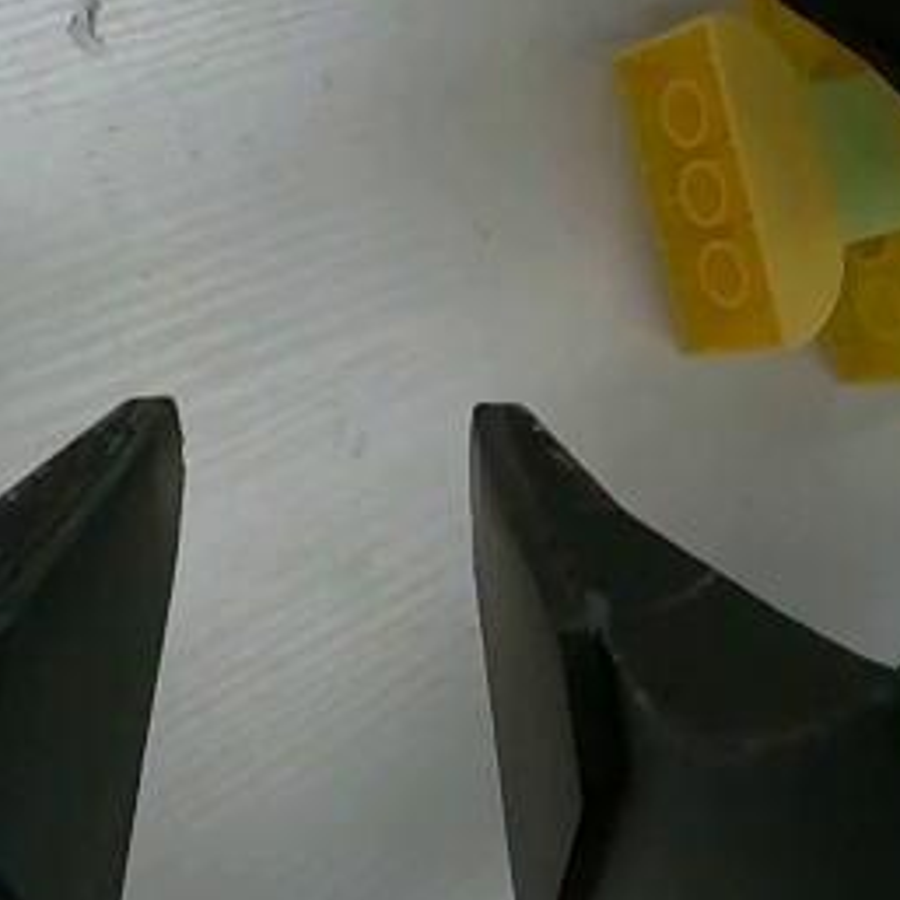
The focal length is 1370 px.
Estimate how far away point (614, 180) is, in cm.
27.5
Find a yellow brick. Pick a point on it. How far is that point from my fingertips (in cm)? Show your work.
Where the fingertips would meet: at (343, 431), depth ~ 14.9 cm
Yellow brick: at (733, 173), depth ~ 25.3 cm
Forward = object depth - fingertip depth = 25.3 - 14.9 = 10.4 cm
Right of the fingertips ~ 6.8 cm
Down from the fingertips ~ -3.6 cm
Total distance = sqrt(forward**2 + right**2 + down**2) = sqrt(10.4**2 + 6.8**2 + (-3.6)**2) = 12.9 cm
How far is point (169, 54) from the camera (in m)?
0.238
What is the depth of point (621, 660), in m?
0.079
